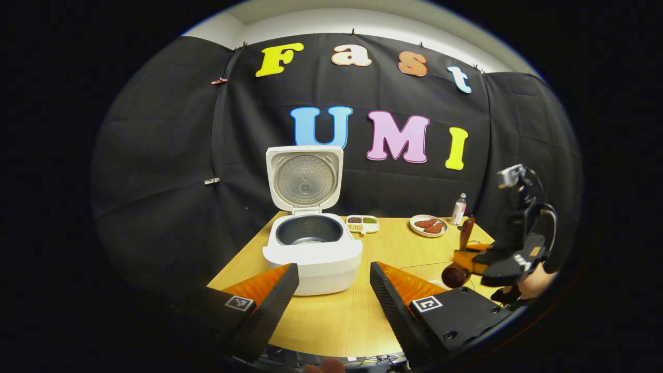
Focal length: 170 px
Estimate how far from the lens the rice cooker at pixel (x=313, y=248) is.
34.1 centimeters

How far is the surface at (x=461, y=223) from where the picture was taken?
73.5 centimeters

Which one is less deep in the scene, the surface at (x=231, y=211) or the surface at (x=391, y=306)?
The surface at (x=391, y=306)

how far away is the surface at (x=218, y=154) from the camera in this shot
79.0 centimeters

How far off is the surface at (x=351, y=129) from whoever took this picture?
82.7 centimeters

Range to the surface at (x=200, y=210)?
70.9 centimeters

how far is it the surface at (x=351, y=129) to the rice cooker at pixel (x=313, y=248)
72.3 centimeters

